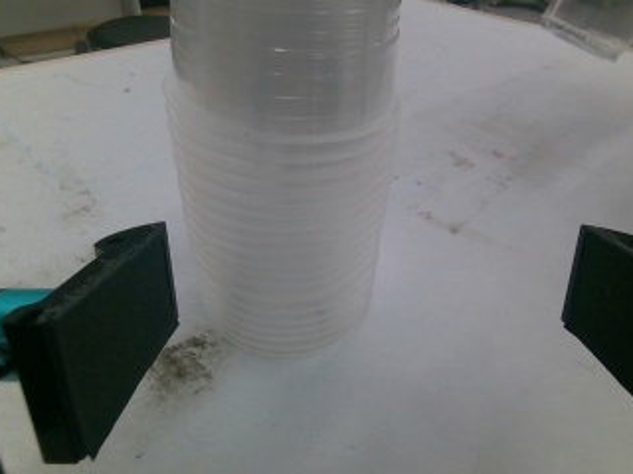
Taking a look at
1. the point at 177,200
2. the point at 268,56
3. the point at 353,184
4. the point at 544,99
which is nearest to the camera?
the point at 268,56

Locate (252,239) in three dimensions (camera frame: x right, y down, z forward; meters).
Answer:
(-0.019, 0.001, 0.130)

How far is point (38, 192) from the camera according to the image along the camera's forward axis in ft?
0.766

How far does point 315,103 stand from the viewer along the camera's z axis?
0.349 feet

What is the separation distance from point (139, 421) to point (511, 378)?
0.433 ft

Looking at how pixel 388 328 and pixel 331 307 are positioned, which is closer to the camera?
pixel 331 307

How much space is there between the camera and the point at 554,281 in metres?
0.198

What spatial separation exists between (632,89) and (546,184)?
0.241 meters

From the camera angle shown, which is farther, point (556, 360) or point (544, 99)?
point (544, 99)

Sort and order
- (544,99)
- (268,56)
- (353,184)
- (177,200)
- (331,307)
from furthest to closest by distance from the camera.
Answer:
(544,99) > (177,200) > (331,307) > (353,184) > (268,56)

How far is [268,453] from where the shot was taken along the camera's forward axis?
0.443 ft

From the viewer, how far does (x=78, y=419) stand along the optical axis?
0.065m

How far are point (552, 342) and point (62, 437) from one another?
17.2 cm

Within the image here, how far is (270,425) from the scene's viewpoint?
0.142 meters

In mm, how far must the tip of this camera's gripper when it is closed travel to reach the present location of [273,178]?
34

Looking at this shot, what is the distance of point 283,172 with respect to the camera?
11.5 cm

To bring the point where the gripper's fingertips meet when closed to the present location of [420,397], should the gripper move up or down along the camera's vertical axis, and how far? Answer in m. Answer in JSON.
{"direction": "down", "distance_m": 0.050}

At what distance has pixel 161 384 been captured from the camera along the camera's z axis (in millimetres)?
152

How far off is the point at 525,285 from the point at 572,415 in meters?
0.063

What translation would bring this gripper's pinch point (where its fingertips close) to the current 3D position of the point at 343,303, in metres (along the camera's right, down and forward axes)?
(-0.004, 0.017, 0.042)

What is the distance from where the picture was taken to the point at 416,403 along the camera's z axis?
149 millimetres

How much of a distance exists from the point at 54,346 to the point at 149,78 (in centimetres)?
35.3

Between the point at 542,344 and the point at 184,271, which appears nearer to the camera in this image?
the point at 542,344

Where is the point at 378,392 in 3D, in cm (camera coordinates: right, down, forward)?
(2.2, 5.5, 15.2)

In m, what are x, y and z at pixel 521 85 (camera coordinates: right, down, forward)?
(0.192, -0.142, 0.395)

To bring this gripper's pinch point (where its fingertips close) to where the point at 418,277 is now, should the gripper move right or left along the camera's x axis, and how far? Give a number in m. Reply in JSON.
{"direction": "right", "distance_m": 0.034}
